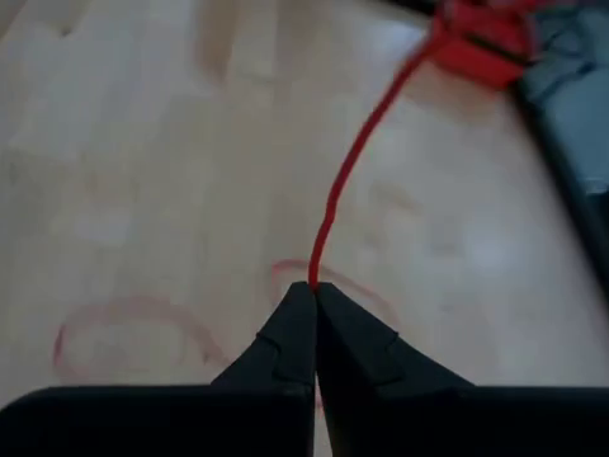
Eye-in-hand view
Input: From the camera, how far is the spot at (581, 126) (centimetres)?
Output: 222.0 centimetres
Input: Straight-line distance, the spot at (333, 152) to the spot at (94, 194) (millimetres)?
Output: 190 millimetres
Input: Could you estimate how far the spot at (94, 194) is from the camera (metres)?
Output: 0.252 metres
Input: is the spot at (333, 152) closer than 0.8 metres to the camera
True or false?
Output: true
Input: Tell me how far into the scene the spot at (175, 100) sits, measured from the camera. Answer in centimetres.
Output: 31.9 centimetres
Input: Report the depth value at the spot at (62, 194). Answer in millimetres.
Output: 244 millimetres
